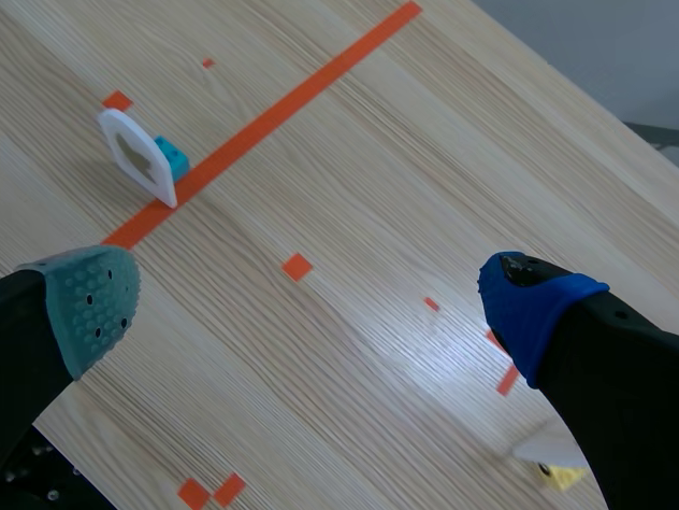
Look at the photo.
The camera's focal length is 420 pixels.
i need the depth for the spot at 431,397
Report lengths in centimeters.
34.0cm

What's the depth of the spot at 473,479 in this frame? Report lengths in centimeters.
32.6cm

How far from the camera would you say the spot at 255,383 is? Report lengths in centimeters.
31.8cm

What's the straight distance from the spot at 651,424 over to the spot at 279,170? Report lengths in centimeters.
34.2cm

